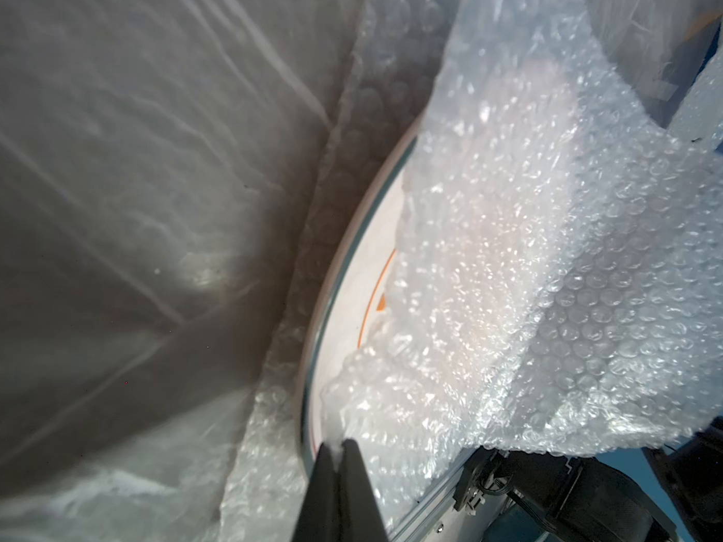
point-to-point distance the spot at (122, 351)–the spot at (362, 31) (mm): 87
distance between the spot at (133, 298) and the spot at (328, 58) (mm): 65
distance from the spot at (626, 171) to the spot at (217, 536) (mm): 224
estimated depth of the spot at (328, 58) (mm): 78
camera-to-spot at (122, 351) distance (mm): 71
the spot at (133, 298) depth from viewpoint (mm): 69
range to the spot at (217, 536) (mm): 119
